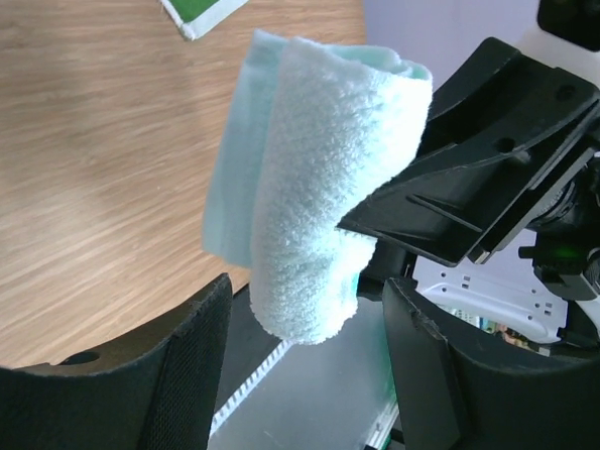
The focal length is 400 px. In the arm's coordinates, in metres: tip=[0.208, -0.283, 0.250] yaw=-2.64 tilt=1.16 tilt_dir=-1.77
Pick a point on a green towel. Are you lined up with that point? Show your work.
Green towel: pixel (196, 10)
Going straight down, the gripper lands at: (32, 240)
Error right in the image ≈ 0.144 m
Error up in the image ≈ 0.206 m
Image right, in the arm's axes = (cos(yaw), sin(yaw)) = (cos(-2.64), sin(-2.64)) = (-0.877, -0.481)
Image up, in the arm's axes = (-sin(yaw), cos(yaw)) = (0.481, -0.877)
Move = error right * image right + error up * image up = 0.144 * (-0.877, -0.481) + 0.206 * (0.481, -0.877) = (-0.027, -0.250) m
Target = tip + move = (0.208, -0.283) + (-0.027, -0.250) = (0.181, -0.533) m
Distance to move = sqrt((-0.027)^2 + (-0.250)^2) = 0.251 m
Lined up (within 0.02 m)? 0.251 >= 0.02, so no
